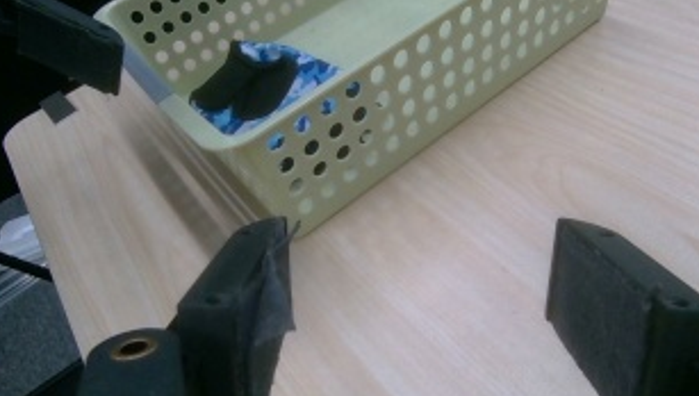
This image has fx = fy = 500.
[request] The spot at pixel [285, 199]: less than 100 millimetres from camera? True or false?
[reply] False
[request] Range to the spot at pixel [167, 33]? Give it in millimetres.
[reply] 374 millimetres.
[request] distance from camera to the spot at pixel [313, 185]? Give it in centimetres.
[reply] The camera is 25.4 centimetres from the spot at pixel [313, 185].
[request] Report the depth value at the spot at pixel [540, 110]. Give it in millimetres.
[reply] 294 millimetres.
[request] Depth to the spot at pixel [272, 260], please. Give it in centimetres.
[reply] Estimated at 8.5 centimetres.
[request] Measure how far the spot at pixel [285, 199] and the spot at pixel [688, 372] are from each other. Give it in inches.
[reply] roughly 7.9 inches
